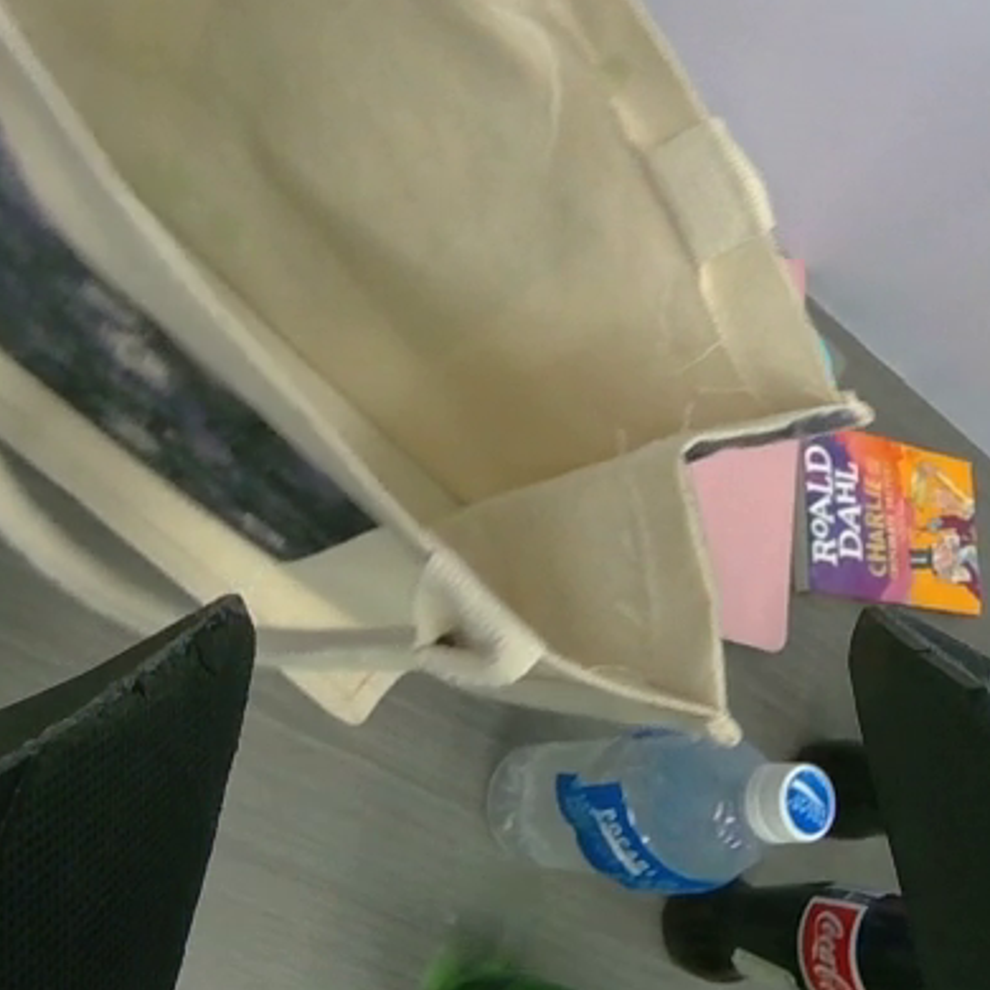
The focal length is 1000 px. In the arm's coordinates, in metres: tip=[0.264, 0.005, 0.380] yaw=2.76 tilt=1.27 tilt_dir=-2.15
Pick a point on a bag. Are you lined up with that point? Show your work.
Bag: pixel (328, 224)
Where the gripper would land, going straight down: (108, 776)
Offset right in the picture: about 0.040 m
Offset up in the picture: about 0.237 m
Picture right, in the arm's axes = (cos(yaw), sin(yaw)) = (cos(2.76), sin(2.76)) = (-0.928, 0.372)
Picture up, in the arm's axes = (-sin(yaw), cos(yaw)) = (-0.372, -0.928)
Move = offset right * picture right + offset up * picture up = 0.040 * (-0.928, 0.372) + 0.237 * (-0.372, -0.928) = (-0.125, -0.205) m
Target = tip + move = (0.264, 0.005) + (-0.125, -0.205) = (0.139, -0.200) m
Distance to move = sqrt((-0.125)^2 + (-0.205)^2) = 0.240 m
Lined up (within 0.02 m)? 0.240 >= 0.02, so no
